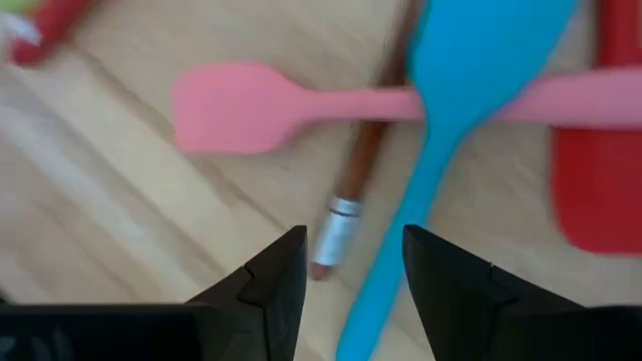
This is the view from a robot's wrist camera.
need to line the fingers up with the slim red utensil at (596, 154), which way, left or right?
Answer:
Right.
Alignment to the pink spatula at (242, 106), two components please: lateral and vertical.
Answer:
Left by 1.8 in; up by 1.5 in.
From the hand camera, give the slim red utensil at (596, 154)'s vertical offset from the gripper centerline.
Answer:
Up by 1.0 in.
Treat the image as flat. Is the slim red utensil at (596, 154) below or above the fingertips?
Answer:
Above.
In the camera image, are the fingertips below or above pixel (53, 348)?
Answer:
Above.
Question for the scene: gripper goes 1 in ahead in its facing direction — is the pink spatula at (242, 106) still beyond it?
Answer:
Yes.
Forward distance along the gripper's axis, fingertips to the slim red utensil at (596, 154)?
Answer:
0.5 in.
